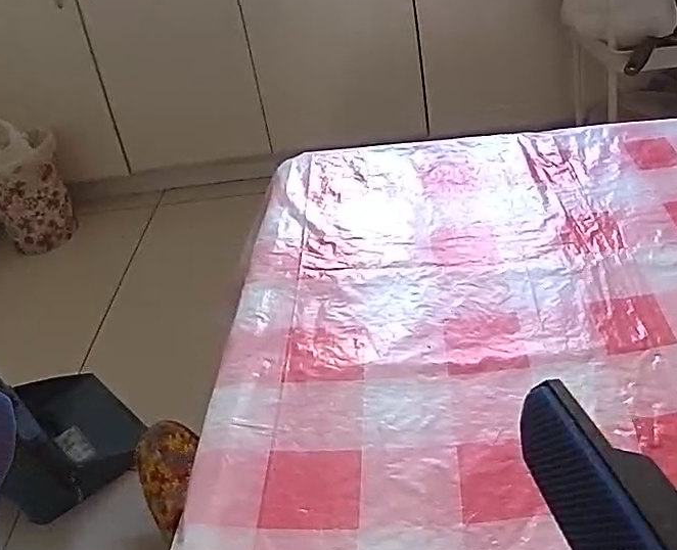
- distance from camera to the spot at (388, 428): 37.6 cm
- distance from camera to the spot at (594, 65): 119.8 cm
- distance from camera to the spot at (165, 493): 71.9 cm
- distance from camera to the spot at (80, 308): 122.9 cm
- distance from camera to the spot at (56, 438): 91.9 cm
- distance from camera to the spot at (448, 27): 125.8 cm
